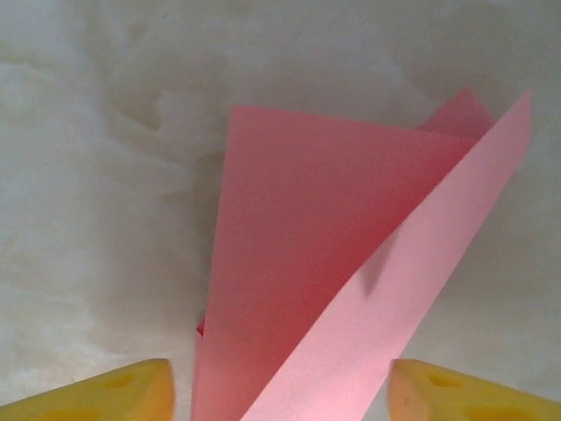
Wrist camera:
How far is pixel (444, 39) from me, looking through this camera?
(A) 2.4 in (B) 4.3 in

(B) 4.3 in

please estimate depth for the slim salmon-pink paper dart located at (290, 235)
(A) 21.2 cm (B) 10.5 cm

(B) 10.5 cm

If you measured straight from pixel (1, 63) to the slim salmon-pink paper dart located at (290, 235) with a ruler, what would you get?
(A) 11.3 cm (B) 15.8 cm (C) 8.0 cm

(C) 8.0 cm

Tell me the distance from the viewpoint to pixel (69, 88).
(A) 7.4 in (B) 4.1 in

(B) 4.1 in

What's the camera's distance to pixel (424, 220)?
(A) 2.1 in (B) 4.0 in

(B) 4.0 in

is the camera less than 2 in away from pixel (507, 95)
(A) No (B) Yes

(A) No

